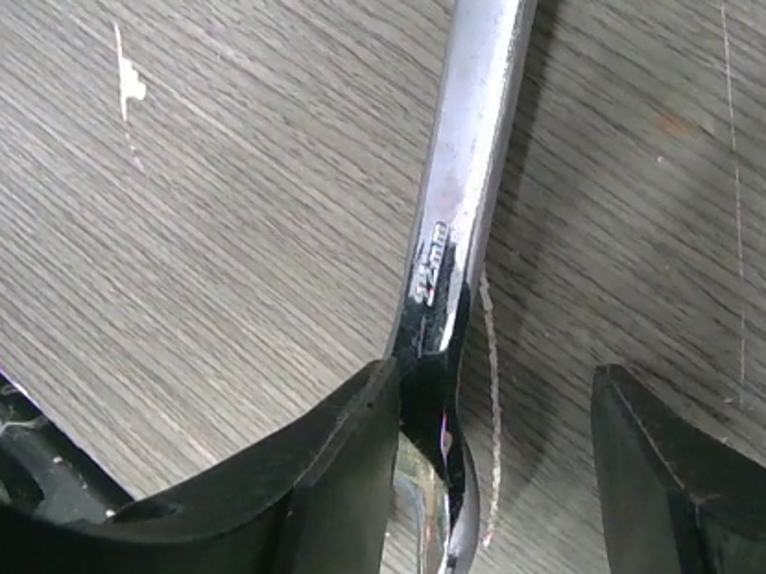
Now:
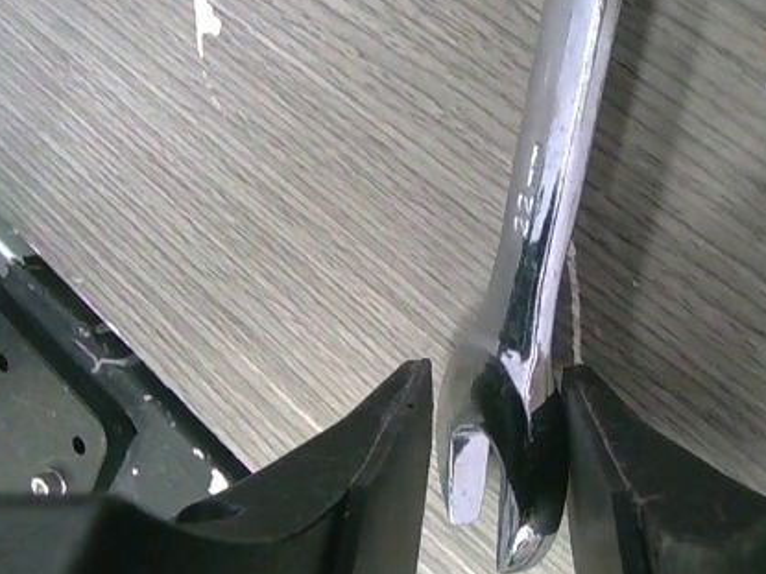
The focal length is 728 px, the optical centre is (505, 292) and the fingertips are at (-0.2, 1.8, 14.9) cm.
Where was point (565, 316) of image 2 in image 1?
[482, 365]
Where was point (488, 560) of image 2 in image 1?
out of view
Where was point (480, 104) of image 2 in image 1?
[402, 170]
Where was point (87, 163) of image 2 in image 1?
out of view
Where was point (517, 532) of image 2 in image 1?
[438, 570]
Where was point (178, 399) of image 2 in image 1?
[91, 460]
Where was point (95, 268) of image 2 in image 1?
[3, 328]
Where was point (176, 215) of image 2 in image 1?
[94, 273]
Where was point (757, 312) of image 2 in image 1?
[657, 359]
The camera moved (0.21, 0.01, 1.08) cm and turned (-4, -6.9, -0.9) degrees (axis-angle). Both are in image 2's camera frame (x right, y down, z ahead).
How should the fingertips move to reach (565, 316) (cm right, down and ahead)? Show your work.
In image 1: (482, 365)
Lens distortion: small
With the camera's turn undone = (482, 365) rotated by (4, 6.9, 0.9) degrees = (569, 314)
Parallax in x = 569 − 565 = 4 px, too small to triangulate
Depth by eye ≈ 15.0 cm
Right of the camera = (x − centre x) × depth ÷ focal length = (565 − 505) × 15.0 ÷ 728 = 1.2 cm
Down from the camera = (y − centre y) × depth ÷ focal length = (316 − 292) × 15.0 ÷ 728 = 0.5 cm
Offset = (right, down, depth) − fingertips = (1.2, 0.5, 15.0) − (-0.2, 1.8, 14.9) = (1.4, -1.3, 0.1) cm
Between the fingers? maybe
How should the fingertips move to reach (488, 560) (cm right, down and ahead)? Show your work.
In image 1: out of view, so can't triangulate
Depth by eye ≈ 17.1 cm
Right of the camera = (x − centre x) × depth ÷ focal length = (488 − 505) × 17.1 ÷ 728 = -0.4 cm
Down from the camera = (y − centre y) × depth ÷ focal length = (560 − 292) × 17.1 ÷ 728 = 6.3 cm
Offset = (right, down, depth) − fingertips = (-0.4, 6.3, 17.1) − (-0.2, 1.8, 14.9) = (-0.2, 4.5, 2.2) cm
Between the fingers? no
